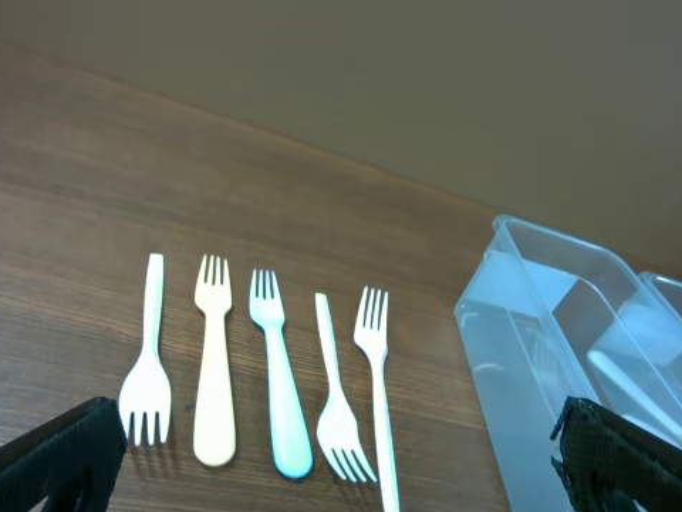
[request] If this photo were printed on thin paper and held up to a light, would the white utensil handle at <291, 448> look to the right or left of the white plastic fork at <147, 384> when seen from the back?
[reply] left
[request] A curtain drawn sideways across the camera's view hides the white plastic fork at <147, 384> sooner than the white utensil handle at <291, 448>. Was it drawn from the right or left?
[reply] left
